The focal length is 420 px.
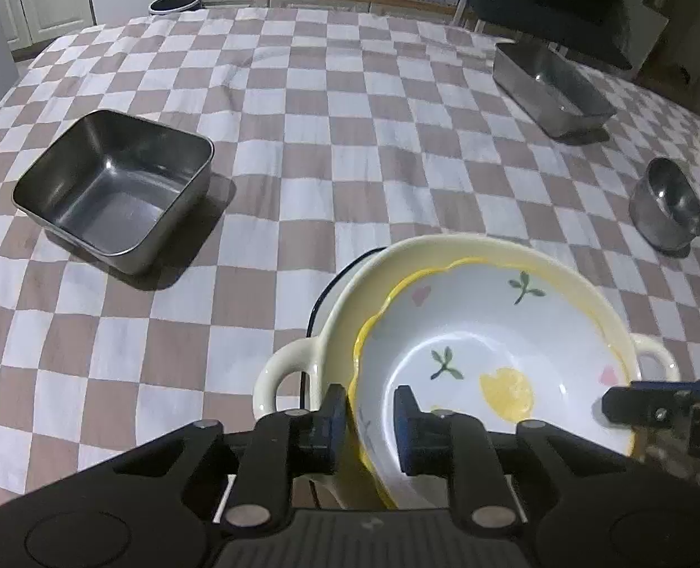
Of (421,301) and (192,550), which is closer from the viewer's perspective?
(192,550)

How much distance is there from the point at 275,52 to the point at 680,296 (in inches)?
18.86

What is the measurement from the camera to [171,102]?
0.338m

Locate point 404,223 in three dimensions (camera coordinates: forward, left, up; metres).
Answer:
(0.296, -0.039, 0.043)

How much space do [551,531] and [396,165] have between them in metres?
0.307

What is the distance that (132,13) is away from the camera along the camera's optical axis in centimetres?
155.9

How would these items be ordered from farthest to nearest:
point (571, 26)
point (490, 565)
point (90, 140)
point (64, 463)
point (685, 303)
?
point (571, 26) → point (685, 303) → point (90, 140) → point (64, 463) → point (490, 565)

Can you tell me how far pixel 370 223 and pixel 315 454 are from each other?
217 mm

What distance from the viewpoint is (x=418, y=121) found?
35.9 centimetres

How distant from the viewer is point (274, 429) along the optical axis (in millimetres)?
91

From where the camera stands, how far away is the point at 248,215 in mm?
282

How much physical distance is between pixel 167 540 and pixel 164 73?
438 millimetres

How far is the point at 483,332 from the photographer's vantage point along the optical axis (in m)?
0.214

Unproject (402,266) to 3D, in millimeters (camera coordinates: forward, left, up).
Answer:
(197, -25, 8)

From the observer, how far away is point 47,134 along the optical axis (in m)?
0.308

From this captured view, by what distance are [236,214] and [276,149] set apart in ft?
0.236

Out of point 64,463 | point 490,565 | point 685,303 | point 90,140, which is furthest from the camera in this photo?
point 685,303

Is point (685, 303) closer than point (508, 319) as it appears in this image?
No

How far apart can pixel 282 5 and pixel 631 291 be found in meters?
2.009

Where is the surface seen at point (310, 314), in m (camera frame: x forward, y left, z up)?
(0.251, 0.024, -0.018)

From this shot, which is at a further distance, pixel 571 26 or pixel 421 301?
pixel 571 26

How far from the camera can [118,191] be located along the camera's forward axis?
281 millimetres

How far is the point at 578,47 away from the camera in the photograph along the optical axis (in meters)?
1.391
